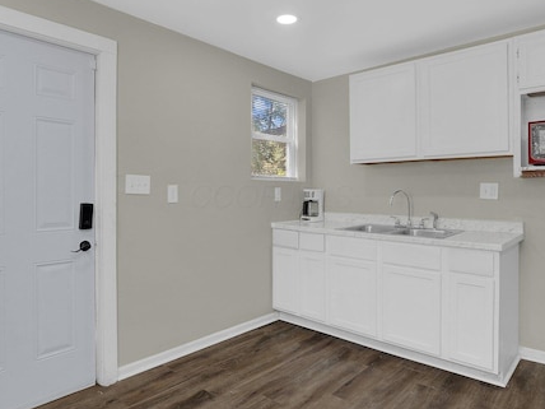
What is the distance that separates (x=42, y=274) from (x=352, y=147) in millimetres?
2587

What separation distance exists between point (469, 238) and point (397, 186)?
3.30 ft

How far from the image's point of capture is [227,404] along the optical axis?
232 cm

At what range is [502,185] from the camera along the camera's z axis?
2.97 metres

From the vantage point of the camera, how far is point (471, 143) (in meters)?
2.84

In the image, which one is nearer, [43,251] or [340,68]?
[43,251]

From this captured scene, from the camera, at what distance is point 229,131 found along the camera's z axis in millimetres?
3311

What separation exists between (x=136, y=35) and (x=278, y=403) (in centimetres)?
256

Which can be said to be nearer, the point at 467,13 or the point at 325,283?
the point at 467,13

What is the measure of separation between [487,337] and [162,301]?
2189 millimetres

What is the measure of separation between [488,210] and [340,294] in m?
1.34

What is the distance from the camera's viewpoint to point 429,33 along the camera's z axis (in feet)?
9.53

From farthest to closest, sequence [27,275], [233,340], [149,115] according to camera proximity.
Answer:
[233,340], [149,115], [27,275]

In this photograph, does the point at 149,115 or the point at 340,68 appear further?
the point at 340,68

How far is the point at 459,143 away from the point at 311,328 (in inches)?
78.6

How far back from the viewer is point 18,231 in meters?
2.18

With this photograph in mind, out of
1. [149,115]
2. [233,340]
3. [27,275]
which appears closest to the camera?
[27,275]

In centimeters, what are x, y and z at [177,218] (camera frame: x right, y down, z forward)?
(-71, 10, 292)

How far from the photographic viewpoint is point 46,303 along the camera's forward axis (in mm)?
2313

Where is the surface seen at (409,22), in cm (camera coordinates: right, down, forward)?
(96, -128, 271)

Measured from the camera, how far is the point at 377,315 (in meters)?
2.99

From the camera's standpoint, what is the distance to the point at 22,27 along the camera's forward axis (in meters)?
2.12

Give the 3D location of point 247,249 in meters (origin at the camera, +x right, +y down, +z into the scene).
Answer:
(-0.22, 0.40, 3.50)
